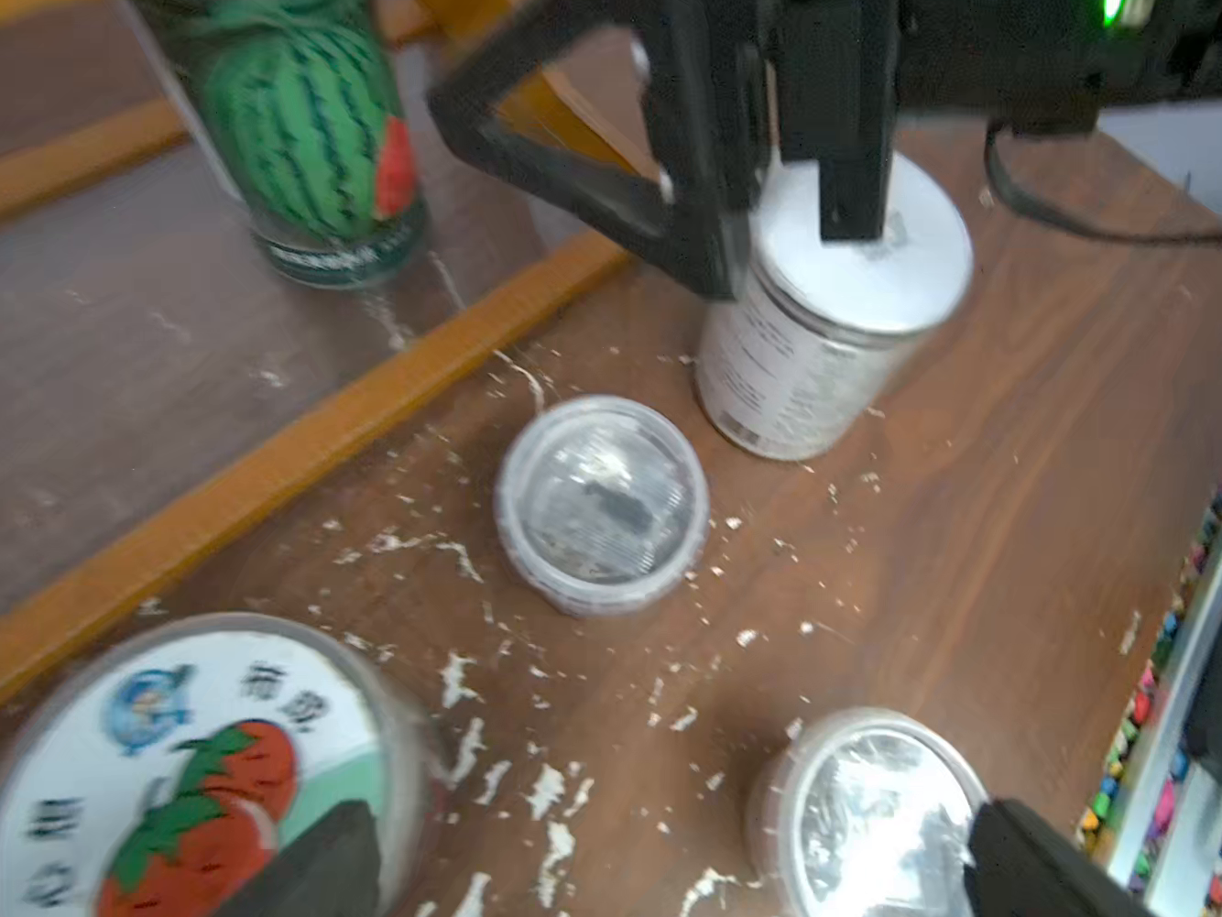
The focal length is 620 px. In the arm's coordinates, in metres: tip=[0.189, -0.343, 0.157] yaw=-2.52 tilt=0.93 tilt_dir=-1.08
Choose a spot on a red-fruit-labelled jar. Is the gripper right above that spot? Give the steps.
Red-fruit-labelled jar: pixel (160, 777)
Where the gripper would land: (597, 817)
Offset right in the image ~ -0.103 m
Offset up in the image ~ 0.009 m
Image right, in the arm's axes = (cos(yaw), sin(yaw)) = (cos(-2.52), sin(-2.52)) = (-0.813, -0.582)
Image up, in the arm's axes = (-sin(yaw), cos(yaw)) = (0.582, -0.813)
Move = offset right * image right + offset up * image up = -0.103 * (-0.813, -0.582) + 0.009 * (0.582, -0.813) = (0.089, 0.053) m
Goal = tip + move = (0.189, -0.343) + (0.089, 0.053) = (0.278, -0.290) m
Length of the move = sqrt(0.089**2 + 0.053**2) = 0.104 m
Lined up (within 0.02 m)? 0.104 >= 0.02, so no
